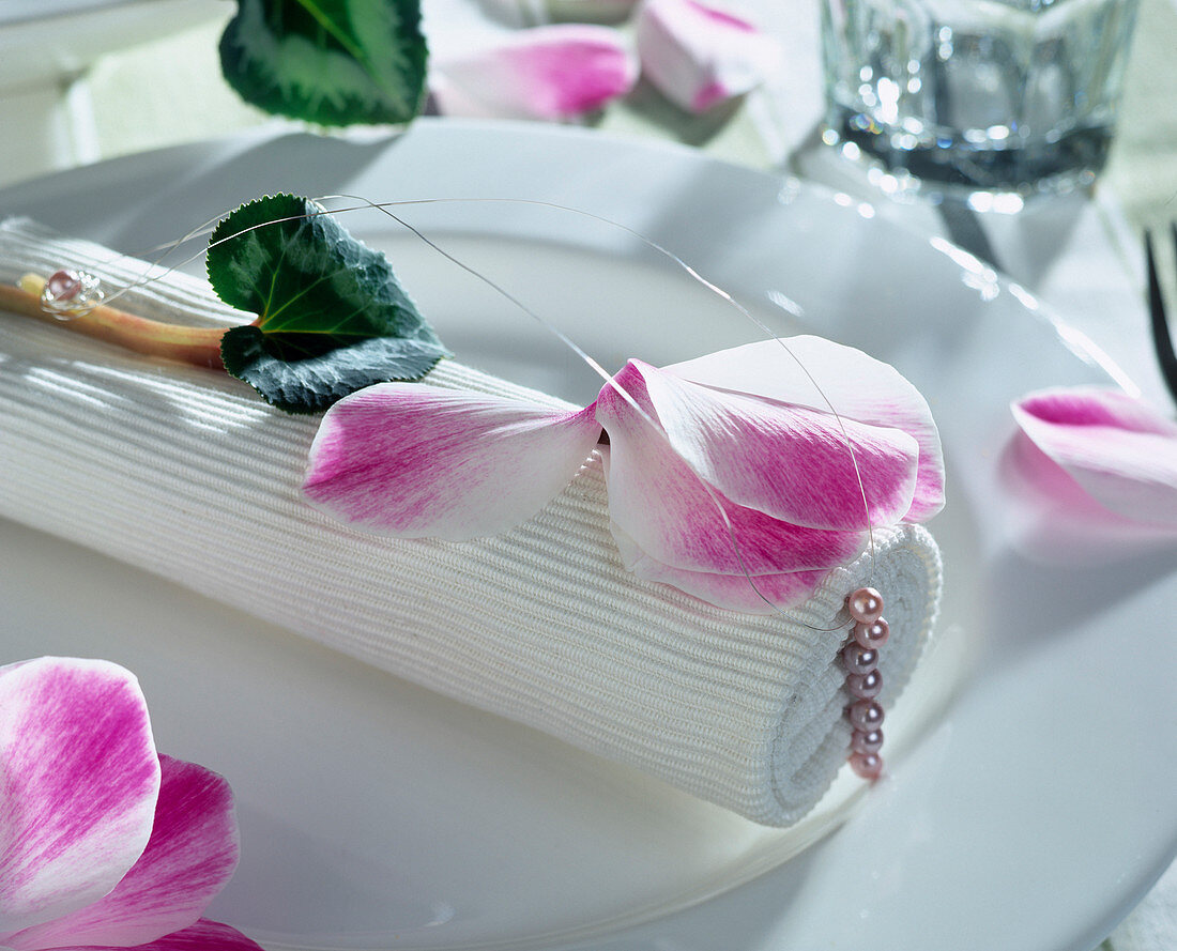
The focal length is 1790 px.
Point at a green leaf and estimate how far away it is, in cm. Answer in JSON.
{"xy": [312, 307], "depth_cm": 28.2}
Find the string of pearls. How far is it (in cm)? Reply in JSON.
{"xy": [866, 679], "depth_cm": 25.9}
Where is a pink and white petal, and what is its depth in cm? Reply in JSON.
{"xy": [781, 453], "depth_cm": 24.5}
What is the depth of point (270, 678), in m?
0.286
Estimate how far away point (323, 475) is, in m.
0.257
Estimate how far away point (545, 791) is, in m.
0.270
